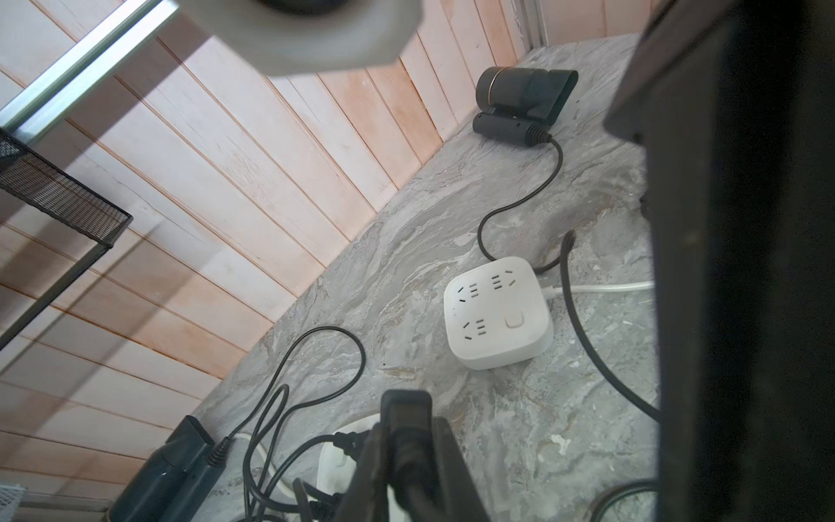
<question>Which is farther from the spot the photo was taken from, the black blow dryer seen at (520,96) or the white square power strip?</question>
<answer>black blow dryer</answer>
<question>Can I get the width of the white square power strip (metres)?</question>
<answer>0.095</answer>
